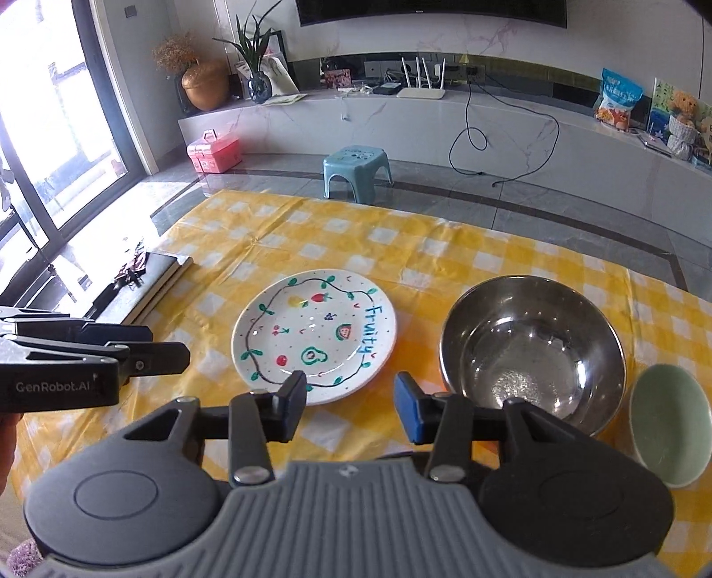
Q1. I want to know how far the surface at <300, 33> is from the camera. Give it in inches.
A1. 50.6in.

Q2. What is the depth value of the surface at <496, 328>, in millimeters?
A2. 208mm.

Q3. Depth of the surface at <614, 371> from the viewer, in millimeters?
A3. 158mm.

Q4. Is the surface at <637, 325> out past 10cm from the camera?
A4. Yes.

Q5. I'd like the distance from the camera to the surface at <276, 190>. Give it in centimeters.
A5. 133.9cm.

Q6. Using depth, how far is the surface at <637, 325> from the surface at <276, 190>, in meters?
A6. 1.344m.

